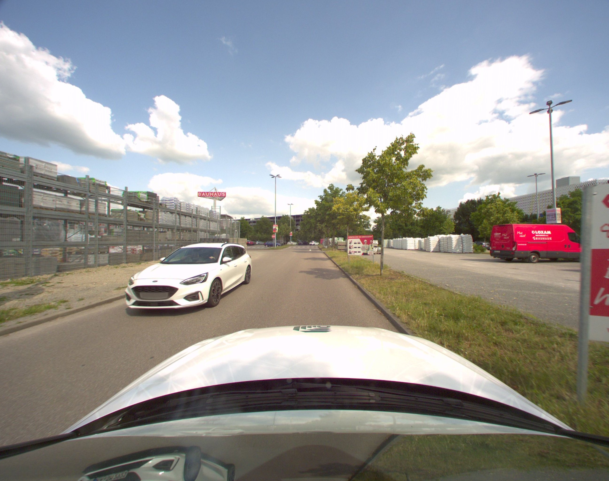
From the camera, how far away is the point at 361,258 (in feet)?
51.3

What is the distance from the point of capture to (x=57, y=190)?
1040 cm

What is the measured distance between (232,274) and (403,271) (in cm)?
665

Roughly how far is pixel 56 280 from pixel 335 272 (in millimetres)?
10413

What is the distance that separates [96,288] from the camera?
6866 mm

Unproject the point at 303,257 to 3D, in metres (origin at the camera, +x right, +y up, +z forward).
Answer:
(-0.51, -1.64, 21.21)

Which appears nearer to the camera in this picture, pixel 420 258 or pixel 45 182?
pixel 45 182

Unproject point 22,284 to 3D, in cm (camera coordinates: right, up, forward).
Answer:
(-905, -141, 720)

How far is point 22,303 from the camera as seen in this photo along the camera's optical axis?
516 cm

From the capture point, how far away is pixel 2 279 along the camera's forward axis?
790 cm

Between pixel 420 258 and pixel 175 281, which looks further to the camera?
pixel 420 258

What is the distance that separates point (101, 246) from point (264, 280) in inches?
353

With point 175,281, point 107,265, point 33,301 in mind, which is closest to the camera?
point 175,281

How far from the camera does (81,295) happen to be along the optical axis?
6.04 metres

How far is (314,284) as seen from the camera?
7786 mm

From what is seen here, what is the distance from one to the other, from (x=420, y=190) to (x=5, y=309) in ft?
36.1

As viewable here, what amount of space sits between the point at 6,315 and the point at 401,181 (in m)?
10.5

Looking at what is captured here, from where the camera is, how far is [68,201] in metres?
9.80

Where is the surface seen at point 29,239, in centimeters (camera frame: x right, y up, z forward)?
(-1073, -3, 876)

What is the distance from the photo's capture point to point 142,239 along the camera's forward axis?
46.1 feet

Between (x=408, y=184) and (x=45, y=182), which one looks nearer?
(x=408, y=184)

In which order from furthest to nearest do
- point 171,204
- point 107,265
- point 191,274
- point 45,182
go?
point 171,204 → point 107,265 → point 45,182 → point 191,274

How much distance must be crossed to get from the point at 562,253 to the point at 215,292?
21.4 metres
